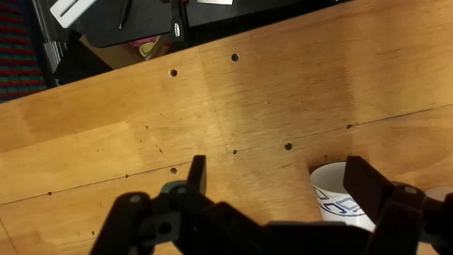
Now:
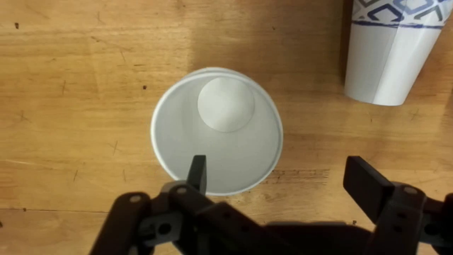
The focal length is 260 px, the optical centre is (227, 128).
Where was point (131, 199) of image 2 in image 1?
on the gripper
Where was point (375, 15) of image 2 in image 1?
[327, 206]
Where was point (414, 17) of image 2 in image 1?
[353, 211]
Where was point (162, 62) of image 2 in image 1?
hidden
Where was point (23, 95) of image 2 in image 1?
out of view
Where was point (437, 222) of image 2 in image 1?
on the gripper
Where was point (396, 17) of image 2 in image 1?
[341, 211]
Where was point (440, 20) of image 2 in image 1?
hidden
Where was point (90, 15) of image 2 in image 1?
hidden
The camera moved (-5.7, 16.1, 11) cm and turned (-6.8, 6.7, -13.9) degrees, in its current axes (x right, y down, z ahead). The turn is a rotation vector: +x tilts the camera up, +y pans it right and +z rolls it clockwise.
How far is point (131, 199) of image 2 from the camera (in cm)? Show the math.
In image 1: it moves with the camera, so can't triangulate
Estimated depth ≈ 10.5 cm
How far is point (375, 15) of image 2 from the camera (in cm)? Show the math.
In image 1: (327, 206)
Lens distortion: small
With the camera's turn undone = (327, 206) rotated by (6.8, -6.7, 13.9) degrees = (275, 188)
Parallax in y = 188 − 15 = 173 px
Pixels from centre = 188 − 128 = 60 px
Depth = (focal length × move down − pixels from centre × move ahead) / parallax = (260 × 16.1 − 60 × 11) / 173 = (4186 − 660) / 173 = 3526 / 173 = 20.4 cm
